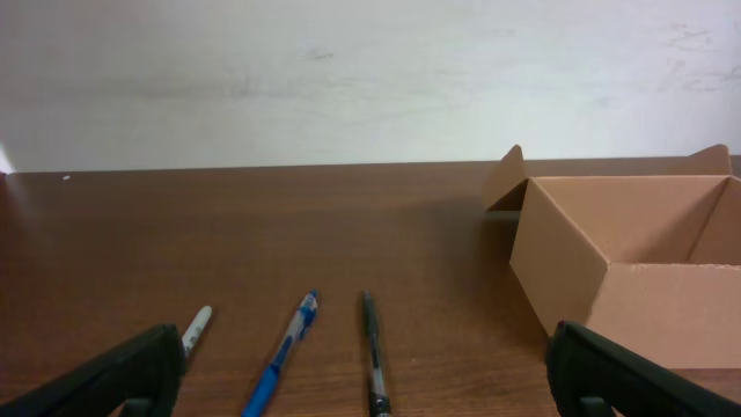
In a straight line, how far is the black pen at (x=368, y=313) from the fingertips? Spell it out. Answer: twenty-four centimetres
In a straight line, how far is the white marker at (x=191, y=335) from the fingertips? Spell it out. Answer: twenty-six centimetres
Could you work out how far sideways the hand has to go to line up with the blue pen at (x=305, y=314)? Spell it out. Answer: six centimetres left
